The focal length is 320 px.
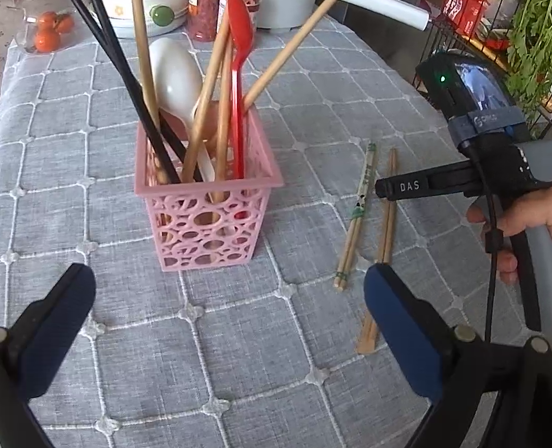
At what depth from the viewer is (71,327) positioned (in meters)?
0.080

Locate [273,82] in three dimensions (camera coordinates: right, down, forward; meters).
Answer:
(0.001, -0.179, 0.378)

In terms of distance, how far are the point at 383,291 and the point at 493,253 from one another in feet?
0.503

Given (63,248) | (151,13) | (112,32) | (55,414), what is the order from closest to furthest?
(112,32) < (55,414) < (63,248) < (151,13)

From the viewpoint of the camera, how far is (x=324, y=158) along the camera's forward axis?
320 millimetres

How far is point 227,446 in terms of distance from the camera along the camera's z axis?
0.166 meters

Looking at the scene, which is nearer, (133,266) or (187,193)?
(187,193)

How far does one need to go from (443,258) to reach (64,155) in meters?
0.377

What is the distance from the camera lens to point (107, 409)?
0.521 ft

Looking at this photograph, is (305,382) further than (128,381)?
Yes

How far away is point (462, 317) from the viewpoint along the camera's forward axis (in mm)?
240

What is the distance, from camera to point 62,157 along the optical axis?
0.253m

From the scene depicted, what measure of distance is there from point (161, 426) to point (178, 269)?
115 mm

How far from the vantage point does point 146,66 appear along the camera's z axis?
0.494 feet

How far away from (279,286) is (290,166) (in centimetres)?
12.4

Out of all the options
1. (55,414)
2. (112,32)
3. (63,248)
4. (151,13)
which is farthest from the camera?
(151,13)

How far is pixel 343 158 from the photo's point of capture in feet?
1.066

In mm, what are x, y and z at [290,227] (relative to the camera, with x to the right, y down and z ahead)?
(12, 3, 266)

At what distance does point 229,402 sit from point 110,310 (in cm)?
10.3

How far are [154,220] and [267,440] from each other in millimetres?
158

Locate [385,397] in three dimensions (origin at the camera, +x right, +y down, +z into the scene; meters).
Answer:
(0.082, 0.128, 0.198)

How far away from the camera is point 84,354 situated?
0.175m
